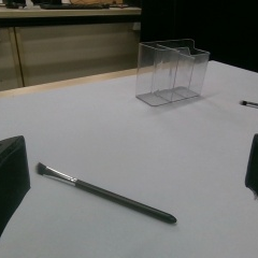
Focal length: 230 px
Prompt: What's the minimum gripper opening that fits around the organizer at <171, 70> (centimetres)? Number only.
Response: 13.4

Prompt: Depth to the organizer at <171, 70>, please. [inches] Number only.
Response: 15.5

